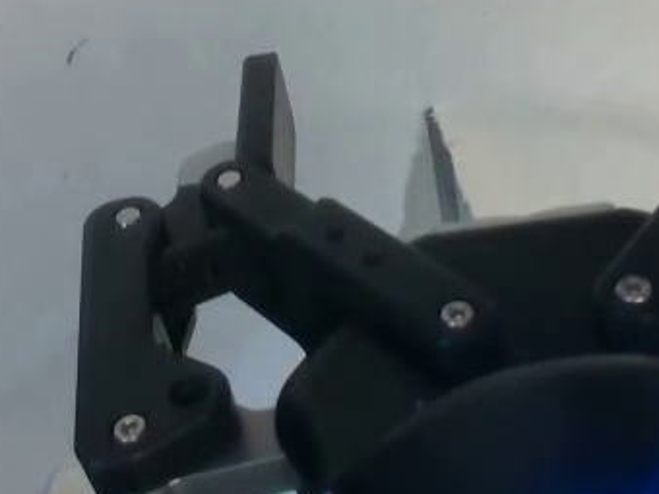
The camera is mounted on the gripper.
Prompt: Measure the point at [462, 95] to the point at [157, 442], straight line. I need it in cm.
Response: Best guess: 39.0 cm.

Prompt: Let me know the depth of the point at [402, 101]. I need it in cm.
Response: Roughly 51.7 cm from the viewpoint.

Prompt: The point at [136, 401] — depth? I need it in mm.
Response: It's about 148 mm away.

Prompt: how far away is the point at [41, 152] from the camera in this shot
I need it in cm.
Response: Estimated at 54.1 cm.

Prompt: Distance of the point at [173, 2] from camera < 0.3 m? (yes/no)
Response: no

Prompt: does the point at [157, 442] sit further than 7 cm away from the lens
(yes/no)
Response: yes

